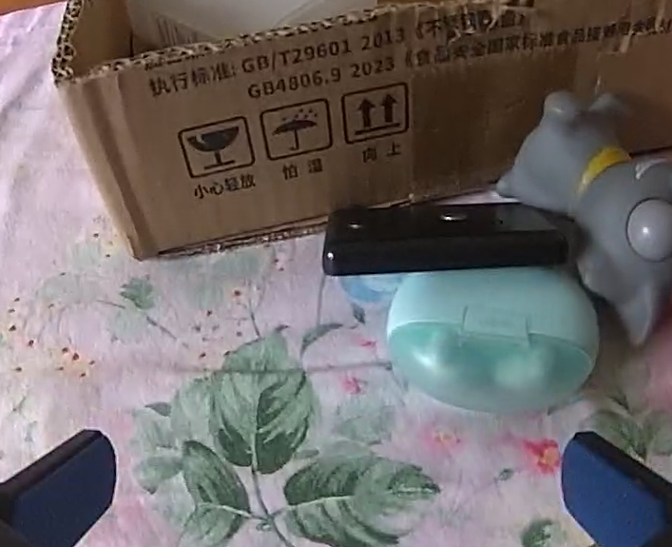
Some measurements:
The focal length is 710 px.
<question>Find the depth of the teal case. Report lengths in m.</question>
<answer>Approx. 0.182 m.</answer>
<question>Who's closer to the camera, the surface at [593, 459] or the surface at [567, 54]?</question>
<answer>The surface at [593, 459].</answer>
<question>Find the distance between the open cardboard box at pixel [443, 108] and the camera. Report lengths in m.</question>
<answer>Approx. 0.212 m.</answer>
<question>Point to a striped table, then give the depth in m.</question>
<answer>Can't see any striped table.</answer>
